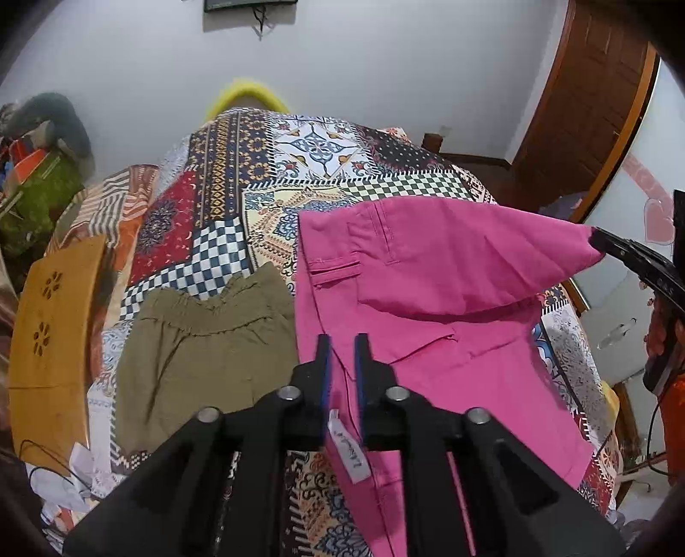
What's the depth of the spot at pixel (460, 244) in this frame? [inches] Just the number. 9.0
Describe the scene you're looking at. I'm looking at a bed with a colourful patchwork-patterned cover, with a pink garment and an olive-green one laid out on it. A black gripper on the right is holding one end of the pink garment, while another black gripper is in the foreground. Behind the bed are a pale wall and a brown door.
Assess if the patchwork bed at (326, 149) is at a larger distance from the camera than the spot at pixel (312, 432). yes
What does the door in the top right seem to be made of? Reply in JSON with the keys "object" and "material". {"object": "door", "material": "wood"}
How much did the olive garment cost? Can't tell from the photo.
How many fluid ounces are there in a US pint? There are 16 US fluid ounces in a US pint.
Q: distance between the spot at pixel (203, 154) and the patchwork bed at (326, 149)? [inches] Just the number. 10.0
